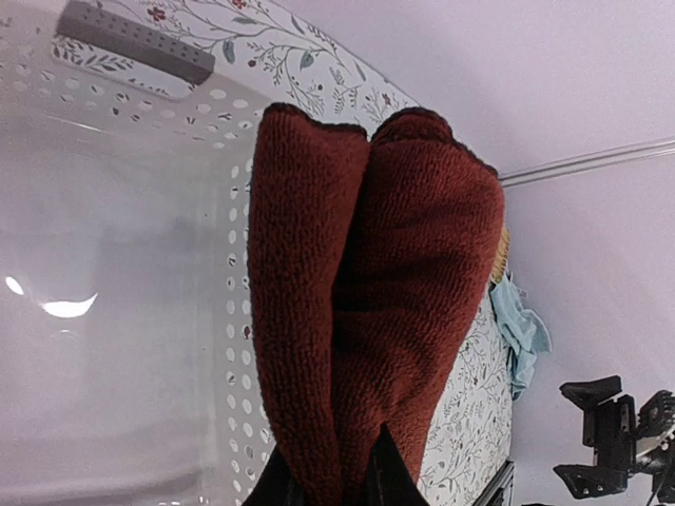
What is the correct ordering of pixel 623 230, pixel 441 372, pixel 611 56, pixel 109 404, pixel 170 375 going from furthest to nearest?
pixel 623 230 > pixel 611 56 > pixel 170 375 > pixel 109 404 > pixel 441 372

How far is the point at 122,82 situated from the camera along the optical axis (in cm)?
14.8

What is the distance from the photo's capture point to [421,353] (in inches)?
3.12

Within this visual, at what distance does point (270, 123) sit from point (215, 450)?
220mm

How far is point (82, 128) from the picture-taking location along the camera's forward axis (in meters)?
0.172

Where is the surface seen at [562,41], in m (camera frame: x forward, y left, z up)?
(0.345, -0.294, 0.266)

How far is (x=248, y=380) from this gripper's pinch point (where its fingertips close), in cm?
16.5

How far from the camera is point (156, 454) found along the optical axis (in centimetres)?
17.9

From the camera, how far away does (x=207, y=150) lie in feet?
0.788

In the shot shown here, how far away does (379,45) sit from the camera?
39.0cm

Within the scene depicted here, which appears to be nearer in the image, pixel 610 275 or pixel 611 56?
pixel 611 56

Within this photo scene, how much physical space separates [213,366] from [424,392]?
17.6cm

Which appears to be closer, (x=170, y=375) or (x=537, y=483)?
(x=170, y=375)

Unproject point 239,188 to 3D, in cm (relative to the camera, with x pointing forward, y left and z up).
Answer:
(25.9, 7.0, 4.4)

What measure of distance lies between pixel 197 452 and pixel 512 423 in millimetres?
814

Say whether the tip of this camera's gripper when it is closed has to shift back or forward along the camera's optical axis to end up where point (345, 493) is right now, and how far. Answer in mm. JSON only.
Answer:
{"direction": "back", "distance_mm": 35}

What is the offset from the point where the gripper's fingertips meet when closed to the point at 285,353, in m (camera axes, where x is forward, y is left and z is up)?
(-0.028, 0.010, 0.032)

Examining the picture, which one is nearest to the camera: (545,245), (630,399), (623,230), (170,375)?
(170,375)

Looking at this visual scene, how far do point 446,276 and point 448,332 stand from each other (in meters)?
0.014

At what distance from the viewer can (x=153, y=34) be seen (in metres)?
0.129

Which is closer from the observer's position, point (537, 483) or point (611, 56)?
point (611, 56)

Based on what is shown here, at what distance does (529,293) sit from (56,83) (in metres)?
0.918

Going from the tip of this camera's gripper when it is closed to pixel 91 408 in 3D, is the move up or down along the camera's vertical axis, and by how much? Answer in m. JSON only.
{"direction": "down", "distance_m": 0.038}

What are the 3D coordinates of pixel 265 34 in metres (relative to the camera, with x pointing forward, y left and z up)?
(0.296, 0.066, 0.203)

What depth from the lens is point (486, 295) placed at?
636 millimetres

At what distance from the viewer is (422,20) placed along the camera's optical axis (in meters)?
0.343
